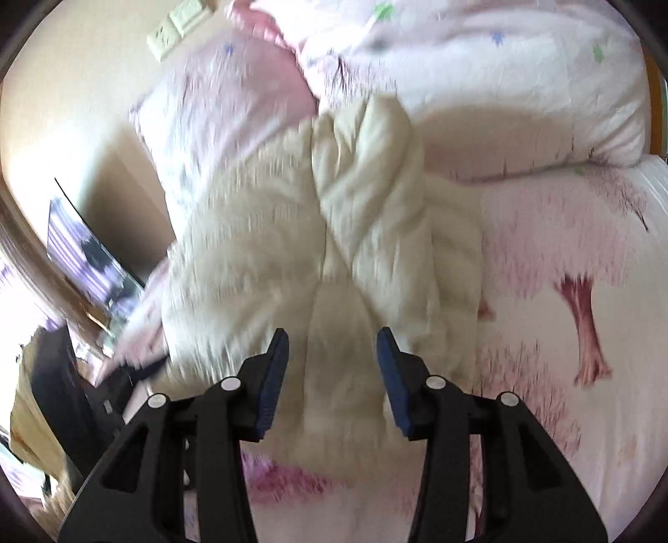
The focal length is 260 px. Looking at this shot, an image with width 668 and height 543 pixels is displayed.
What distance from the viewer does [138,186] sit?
645mm

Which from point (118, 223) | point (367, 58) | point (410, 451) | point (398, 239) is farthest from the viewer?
point (118, 223)

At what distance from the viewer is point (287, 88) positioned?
36.2cm

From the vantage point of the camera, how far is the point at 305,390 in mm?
133

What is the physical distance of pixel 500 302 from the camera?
19.9 centimetres

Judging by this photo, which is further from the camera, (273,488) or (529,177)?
(529,177)

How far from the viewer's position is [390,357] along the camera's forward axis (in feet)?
0.318

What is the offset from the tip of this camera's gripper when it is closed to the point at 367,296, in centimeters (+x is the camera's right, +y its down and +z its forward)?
(1.9, -2.1, 2.3)

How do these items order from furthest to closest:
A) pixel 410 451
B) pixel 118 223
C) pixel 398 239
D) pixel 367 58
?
1. pixel 118 223
2. pixel 367 58
3. pixel 398 239
4. pixel 410 451

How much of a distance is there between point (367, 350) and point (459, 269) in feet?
0.285

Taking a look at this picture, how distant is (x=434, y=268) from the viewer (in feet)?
0.514

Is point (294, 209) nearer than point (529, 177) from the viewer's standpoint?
Yes

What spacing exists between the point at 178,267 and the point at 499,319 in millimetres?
292

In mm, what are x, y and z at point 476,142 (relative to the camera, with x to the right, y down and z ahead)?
(207, -186, 294)

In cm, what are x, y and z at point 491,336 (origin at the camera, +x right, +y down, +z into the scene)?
(13.3, 5.5, 18.2)

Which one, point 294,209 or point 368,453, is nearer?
point 368,453

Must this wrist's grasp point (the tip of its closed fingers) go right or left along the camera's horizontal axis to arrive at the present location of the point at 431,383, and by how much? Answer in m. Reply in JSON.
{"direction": "right", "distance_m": 0.032}

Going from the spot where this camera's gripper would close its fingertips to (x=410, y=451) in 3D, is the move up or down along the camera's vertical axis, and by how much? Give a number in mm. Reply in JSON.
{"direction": "down", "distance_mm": 56}

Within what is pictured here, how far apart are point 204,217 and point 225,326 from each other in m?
0.117

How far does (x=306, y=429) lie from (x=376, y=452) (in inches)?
1.63

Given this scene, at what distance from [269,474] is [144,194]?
0.885 metres

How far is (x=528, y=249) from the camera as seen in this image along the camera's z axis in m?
0.216

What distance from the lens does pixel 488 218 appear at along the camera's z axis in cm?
26.7

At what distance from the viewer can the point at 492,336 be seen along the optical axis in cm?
18.1

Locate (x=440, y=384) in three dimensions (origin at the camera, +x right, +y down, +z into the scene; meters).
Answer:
(0.036, 0.038, 0.075)

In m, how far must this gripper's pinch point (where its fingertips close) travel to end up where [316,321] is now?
0.022

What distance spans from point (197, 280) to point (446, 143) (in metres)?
0.359
